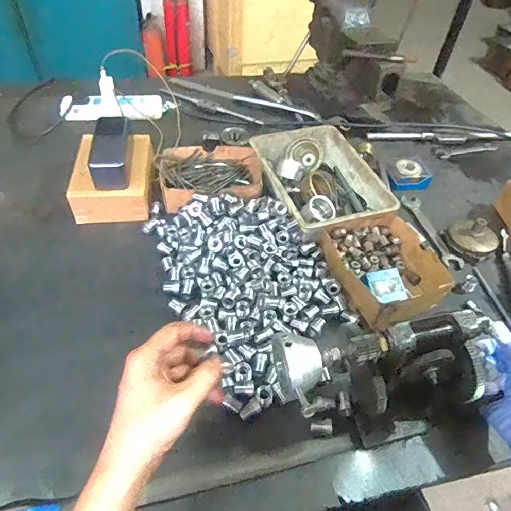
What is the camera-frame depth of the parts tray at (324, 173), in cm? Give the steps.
Opposite edges: (250, 139), (399, 206)
Physical span across the line of sight: about 28.4 cm
Span in the image = sqrt((399 - 250)^2 + (206 - 139)^2) = 163 px
Focal length: about 400 px
Distance from the camera = focal length * physical span / span in the image = 400 * 28.4 / 163 = 69.7 cm
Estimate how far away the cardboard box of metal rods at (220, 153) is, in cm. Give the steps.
Opposite edges: (159, 182), (260, 164)
Physical span across the line of sight: about 18.3 cm
Span in the image = sqrt((260 - 159)^2 + (182 - 164)^2) = 103 px
Distance from the camera = focal length * physical span / span in the image = 400 * 18.3 / 103 = 71.1 cm
